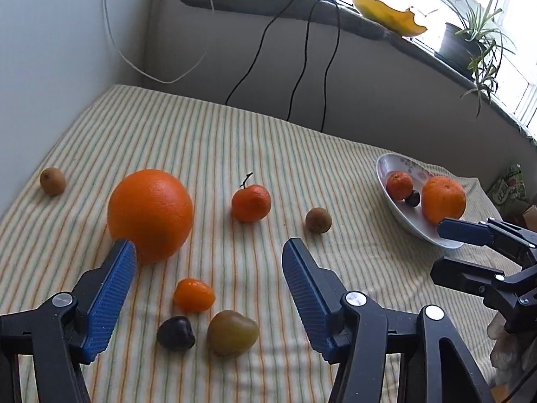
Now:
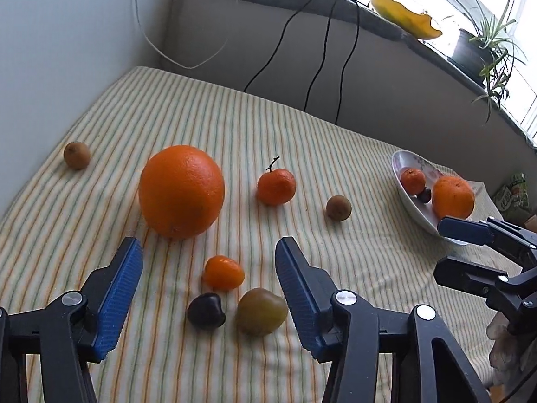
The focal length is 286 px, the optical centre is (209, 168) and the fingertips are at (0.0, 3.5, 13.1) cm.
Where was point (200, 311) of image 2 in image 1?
[169, 335]
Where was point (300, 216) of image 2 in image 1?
[278, 231]
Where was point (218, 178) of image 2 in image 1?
[184, 202]
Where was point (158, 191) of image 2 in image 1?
[126, 217]
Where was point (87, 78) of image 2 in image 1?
[61, 103]
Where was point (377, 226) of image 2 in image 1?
[361, 235]
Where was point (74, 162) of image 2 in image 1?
[50, 188]
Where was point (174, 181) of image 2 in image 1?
[140, 206]
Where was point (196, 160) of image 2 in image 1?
[159, 185]
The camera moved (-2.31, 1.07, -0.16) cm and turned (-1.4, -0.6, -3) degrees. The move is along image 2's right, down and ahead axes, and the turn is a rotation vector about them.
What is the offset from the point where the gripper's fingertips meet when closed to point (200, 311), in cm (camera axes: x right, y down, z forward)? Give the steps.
In image 1: (169, 335)
Lens distortion: too large to triangulate
Depth ≈ 15.9 cm
Right of the camera ≈ -0.6 cm
Down from the camera ≈ 8.7 cm
Offset = (right, down, depth) − fingertips = (-0.6, 8.7, 15.9) − (0.0, 3.5, 13.1) = (-0.6, 5.2, 2.8) cm
Between the fingers? no
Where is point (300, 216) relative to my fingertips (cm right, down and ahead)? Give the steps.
In image 1: (278, 231)
Lens distortion: too large to triangulate
Depth ≈ 26.6 cm
Right of the camera ≈ 8.9 cm
Down from the camera ≈ 4.7 cm
Offset = (right, down, depth) − fingertips = (8.9, 4.7, 26.6) − (0.0, 3.5, 13.1) = (8.9, 1.2, 13.5) cm
Between the fingers? no
